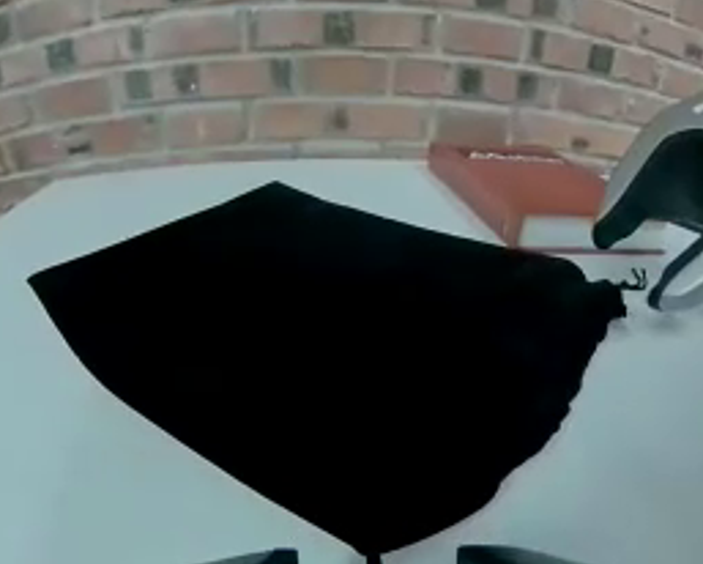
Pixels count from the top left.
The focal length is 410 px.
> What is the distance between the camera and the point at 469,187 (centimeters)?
40.6 cm
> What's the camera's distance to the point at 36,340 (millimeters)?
218 mm
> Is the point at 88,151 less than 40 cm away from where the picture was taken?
No
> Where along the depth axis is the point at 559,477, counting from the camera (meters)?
0.145 m
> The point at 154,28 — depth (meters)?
0.469 m
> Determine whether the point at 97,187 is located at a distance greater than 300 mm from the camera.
Yes
